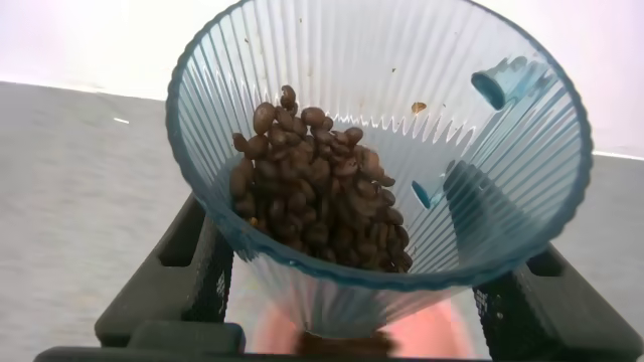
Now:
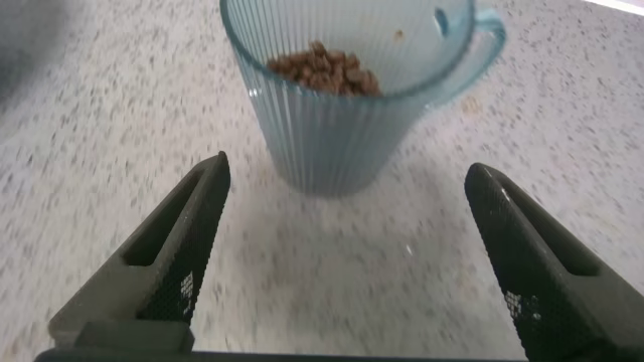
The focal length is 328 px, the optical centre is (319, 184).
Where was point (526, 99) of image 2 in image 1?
[165, 184]
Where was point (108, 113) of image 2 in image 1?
out of view
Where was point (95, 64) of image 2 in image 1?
out of view
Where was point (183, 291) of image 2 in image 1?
on the gripper
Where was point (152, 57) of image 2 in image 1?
out of view
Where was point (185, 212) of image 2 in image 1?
on the gripper
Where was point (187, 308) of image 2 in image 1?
on the gripper
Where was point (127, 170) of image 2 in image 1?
out of view
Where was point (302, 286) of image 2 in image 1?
out of view
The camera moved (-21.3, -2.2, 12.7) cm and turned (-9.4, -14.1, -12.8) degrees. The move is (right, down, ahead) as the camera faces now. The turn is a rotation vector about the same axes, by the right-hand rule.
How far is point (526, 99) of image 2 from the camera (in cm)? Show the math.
In image 1: (165, 184)
Lens distortion: small
Corrected for the turn = (165, 184) rotated by (9.4, 14.1, 12.8) degrees = (262, 108)
Disparity in x = 262 - 526 = -264 px
Pixels from centre = 262 - 319 = -57 px
Depth = (focal length * move right - pixels from centre * move ahead) / disparity = (328 * (-21.3) - (-57) * 12.7) / (-264) = (-6986.4 - (-723.9)) / (-264) = -6262.5 / (-264) = 23.7 cm
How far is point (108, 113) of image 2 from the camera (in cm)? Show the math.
In image 1: out of view, so can't triangulate
Estimated depth ≈ 20.9 cm
